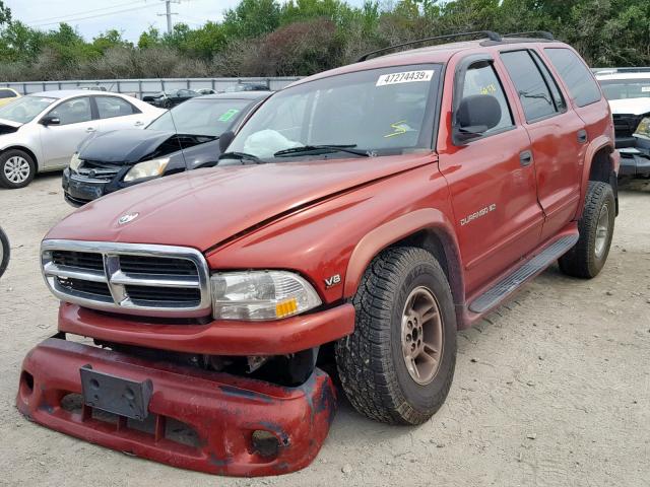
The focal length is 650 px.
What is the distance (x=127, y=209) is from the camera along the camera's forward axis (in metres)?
3.15

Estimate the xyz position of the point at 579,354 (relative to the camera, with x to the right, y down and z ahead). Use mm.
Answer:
(1570, 686, 4035)

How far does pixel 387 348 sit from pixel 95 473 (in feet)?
4.71

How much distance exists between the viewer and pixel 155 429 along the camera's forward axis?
2953 millimetres

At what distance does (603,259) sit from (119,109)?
30.5 feet

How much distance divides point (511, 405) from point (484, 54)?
7.33 feet

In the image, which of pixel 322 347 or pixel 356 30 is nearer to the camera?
pixel 322 347

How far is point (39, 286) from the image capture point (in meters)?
5.76

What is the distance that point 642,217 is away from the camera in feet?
25.1

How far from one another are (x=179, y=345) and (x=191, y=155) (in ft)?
16.1

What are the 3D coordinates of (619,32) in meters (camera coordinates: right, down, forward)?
(11.94, -8.56, 26.55)

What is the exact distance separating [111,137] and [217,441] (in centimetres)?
608

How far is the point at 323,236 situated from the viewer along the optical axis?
2754mm

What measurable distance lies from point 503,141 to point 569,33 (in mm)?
26965

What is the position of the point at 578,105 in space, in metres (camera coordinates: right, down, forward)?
(2.00, -1.10, 5.16)

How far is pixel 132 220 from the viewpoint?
2.97 m

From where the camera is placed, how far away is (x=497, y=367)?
3893 millimetres

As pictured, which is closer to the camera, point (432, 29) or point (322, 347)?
point (322, 347)

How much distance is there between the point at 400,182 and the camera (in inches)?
127

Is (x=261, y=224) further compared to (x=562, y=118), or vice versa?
(x=562, y=118)

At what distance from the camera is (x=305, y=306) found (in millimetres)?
2684

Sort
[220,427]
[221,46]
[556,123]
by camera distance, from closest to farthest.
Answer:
[220,427]
[556,123]
[221,46]

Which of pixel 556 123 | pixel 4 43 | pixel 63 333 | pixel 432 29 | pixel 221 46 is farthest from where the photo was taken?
pixel 4 43
